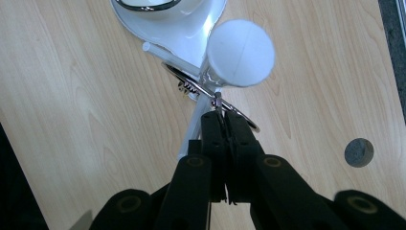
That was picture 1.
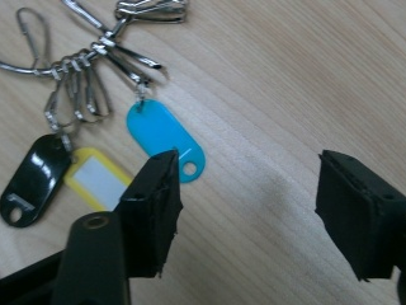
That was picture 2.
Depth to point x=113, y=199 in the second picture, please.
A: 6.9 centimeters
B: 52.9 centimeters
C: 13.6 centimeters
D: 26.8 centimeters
C
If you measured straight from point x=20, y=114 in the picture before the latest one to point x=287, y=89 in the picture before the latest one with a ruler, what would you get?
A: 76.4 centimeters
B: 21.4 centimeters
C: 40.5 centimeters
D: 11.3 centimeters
C
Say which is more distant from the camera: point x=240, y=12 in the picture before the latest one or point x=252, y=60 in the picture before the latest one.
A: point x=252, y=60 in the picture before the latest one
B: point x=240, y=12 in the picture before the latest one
B
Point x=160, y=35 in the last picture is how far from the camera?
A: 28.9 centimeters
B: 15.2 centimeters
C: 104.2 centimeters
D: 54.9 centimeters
B
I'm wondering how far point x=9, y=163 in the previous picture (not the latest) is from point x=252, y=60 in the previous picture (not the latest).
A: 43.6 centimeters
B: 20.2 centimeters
A
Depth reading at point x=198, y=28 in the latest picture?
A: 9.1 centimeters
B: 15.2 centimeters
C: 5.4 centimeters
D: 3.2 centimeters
B
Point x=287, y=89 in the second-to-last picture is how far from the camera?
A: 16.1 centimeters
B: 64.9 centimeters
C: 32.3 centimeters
C
